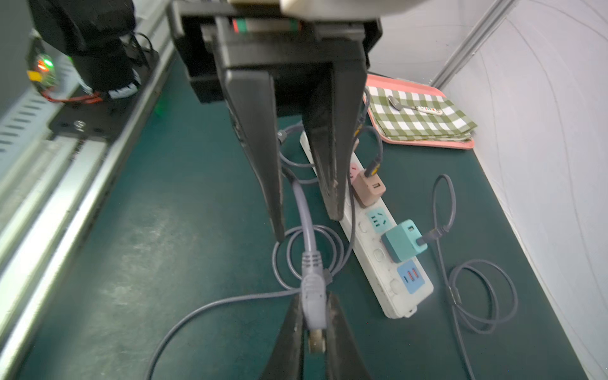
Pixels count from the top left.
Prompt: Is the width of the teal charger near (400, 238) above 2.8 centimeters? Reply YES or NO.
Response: YES

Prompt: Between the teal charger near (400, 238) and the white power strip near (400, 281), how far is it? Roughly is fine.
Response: 6 centimeters

